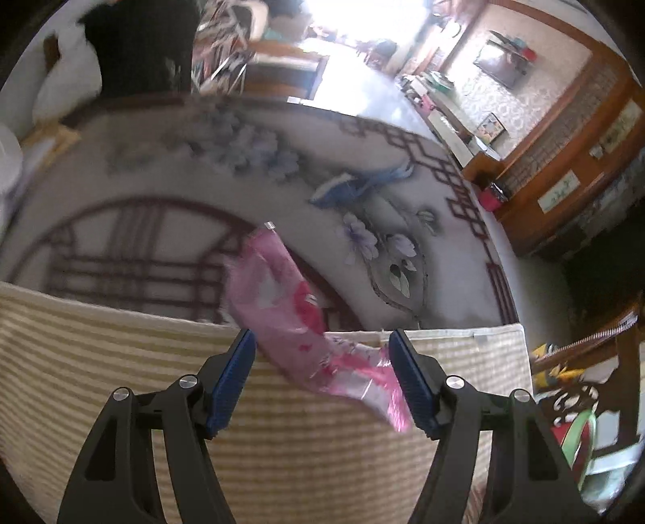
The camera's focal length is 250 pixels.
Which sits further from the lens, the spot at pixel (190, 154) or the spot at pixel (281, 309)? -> The spot at pixel (190, 154).
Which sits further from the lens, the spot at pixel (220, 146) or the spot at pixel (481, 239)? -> The spot at pixel (481, 239).
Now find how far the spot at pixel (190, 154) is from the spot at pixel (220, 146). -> ~0.04 m.
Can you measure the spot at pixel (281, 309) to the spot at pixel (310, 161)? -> ~0.19 m.
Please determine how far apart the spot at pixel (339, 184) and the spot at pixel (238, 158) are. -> ~0.11 m.
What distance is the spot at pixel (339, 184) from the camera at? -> ~0.26 m.
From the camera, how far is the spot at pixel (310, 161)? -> ~0.26 m.
